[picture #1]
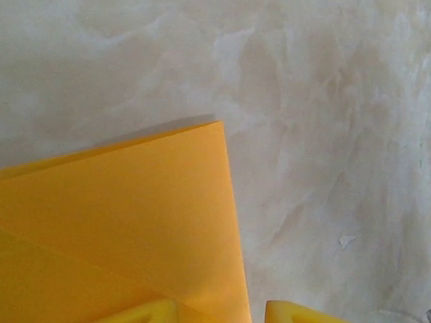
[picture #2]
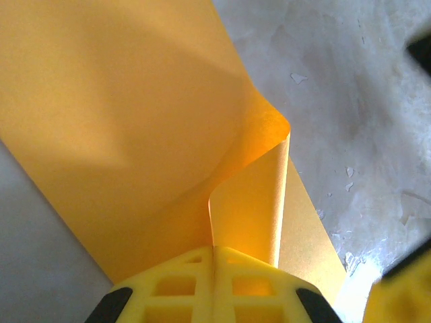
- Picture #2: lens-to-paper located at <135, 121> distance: 90 millimetres
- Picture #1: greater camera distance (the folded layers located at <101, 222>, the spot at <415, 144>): The spot at <415, 144>
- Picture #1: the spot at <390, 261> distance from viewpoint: 218 millimetres
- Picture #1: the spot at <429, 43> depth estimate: 268 millimetres
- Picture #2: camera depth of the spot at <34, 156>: 71 millimetres
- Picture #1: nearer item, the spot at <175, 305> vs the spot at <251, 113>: The spot at <175, 305>
